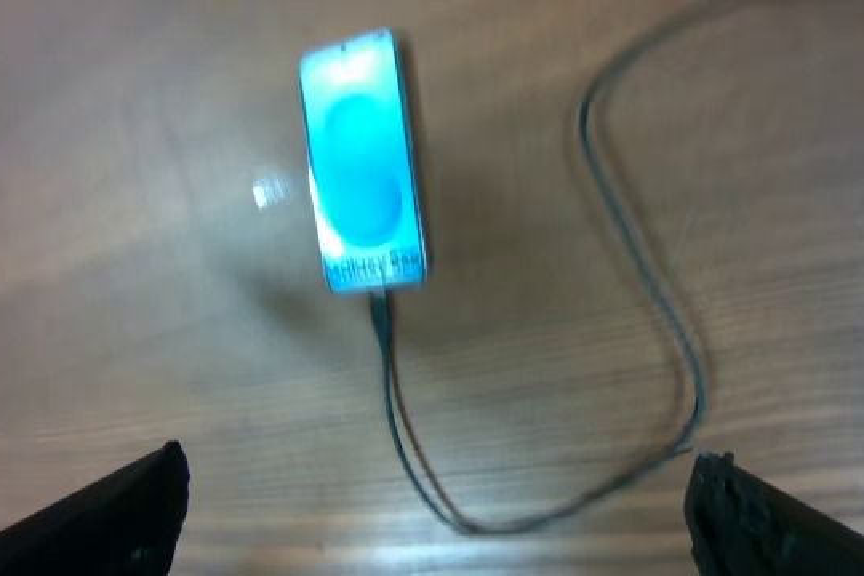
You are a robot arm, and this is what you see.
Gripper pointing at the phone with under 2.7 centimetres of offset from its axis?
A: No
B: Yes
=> A: No
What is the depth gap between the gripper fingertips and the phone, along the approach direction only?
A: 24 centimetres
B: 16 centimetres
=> A: 24 centimetres
